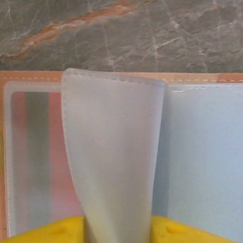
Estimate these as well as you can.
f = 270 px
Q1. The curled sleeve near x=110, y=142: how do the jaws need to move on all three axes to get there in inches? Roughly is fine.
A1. Left 0 inches, up 1 inch, forward 1 inch

